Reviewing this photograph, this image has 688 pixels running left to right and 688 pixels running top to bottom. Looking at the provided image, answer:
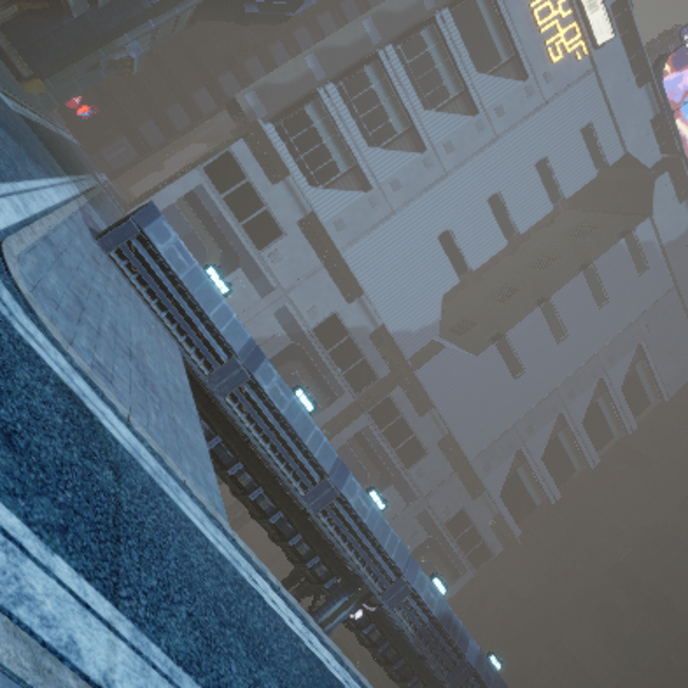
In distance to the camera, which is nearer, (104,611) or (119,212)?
(104,611)

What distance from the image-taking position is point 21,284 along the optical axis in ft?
23.5

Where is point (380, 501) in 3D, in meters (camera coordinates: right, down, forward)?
(1.56, 6.49, 24.72)

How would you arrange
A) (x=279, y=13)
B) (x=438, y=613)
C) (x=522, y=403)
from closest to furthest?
(x=438, y=613) < (x=279, y=13) < (x=522, y=403)

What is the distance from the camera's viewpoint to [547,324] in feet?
185

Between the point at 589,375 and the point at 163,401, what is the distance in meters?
57.8

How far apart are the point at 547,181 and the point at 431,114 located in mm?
14068

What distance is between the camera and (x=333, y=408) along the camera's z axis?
50.4 meters

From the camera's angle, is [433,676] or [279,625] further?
[433,676]

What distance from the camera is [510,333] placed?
55.0 m

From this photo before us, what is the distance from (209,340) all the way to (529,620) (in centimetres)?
5950

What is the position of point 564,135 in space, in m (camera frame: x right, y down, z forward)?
(20.84, -19.87, 50.96)

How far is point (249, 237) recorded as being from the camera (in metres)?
43.5

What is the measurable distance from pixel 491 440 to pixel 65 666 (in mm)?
57329

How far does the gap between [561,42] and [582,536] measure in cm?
5256

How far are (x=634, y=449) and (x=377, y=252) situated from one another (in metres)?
43.3

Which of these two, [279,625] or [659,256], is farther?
[659,256]

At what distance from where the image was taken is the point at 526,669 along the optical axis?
197 ft

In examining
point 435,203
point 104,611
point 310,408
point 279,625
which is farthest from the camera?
point 435,203

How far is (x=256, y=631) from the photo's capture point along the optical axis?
705 cm

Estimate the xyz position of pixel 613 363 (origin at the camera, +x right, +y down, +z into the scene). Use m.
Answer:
(29.05, 1.69, 61.06)

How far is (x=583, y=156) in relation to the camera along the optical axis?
52.4 meters

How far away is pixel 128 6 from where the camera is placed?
29.4 meters
